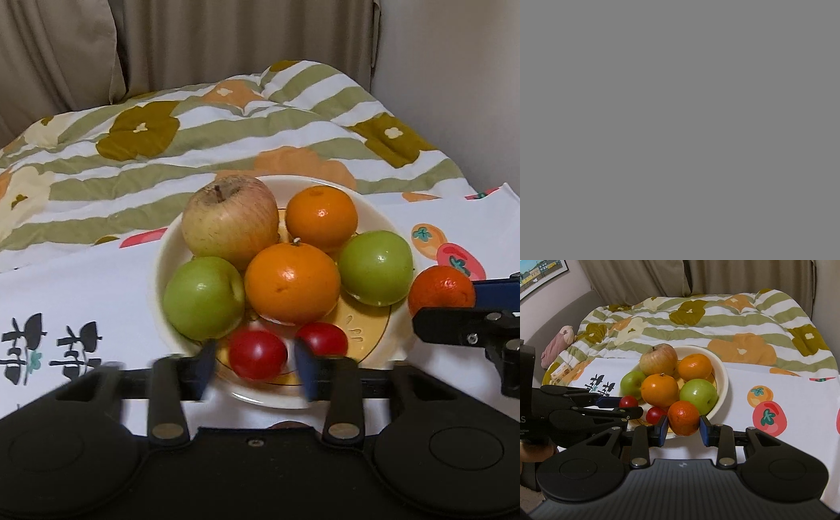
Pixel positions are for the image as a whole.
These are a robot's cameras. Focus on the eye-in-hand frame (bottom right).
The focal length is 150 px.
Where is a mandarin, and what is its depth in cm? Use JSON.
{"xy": [683, 417], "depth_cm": 12.8}
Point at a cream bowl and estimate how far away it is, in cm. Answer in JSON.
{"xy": [723, 380], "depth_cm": 22.9}
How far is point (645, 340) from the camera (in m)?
0.796
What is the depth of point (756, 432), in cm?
8.3
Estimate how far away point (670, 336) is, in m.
0.763
